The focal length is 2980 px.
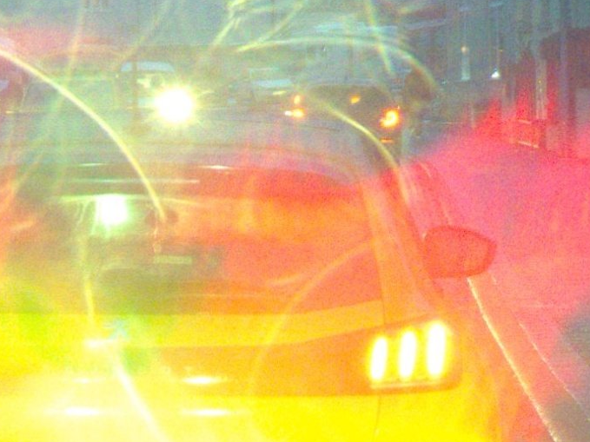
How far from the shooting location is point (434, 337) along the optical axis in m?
6.29

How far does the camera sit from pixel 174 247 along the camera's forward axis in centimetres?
637

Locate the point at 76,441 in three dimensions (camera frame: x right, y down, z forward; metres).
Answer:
(-0.44, 0.44, 6.04)

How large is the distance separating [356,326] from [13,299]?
2.33 ft

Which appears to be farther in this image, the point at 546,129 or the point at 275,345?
the point at 546,129

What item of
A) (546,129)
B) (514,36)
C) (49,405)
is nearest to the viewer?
(49,405)

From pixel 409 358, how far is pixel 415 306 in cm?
24

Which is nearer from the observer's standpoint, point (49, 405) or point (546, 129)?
point (49, 405)

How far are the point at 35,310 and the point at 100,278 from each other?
173 millimetres

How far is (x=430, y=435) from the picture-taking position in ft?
20.2

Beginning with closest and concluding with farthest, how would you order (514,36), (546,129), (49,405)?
(49,405) → (546,129) → (514,36)

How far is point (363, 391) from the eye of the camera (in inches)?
241

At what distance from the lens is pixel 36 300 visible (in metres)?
6.16

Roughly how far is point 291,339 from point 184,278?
252mm

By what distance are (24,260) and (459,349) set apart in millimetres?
962

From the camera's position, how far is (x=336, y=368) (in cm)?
610

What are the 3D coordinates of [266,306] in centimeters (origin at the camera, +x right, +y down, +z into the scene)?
(-6, 17, 610)

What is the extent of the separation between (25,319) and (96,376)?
19 cm

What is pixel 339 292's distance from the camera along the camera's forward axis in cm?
610

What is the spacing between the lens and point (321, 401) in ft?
20.2

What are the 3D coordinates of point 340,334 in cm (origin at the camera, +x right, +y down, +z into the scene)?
(9, 23, 612)

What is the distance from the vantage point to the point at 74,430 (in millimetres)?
6031

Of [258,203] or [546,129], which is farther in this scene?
[546,129]
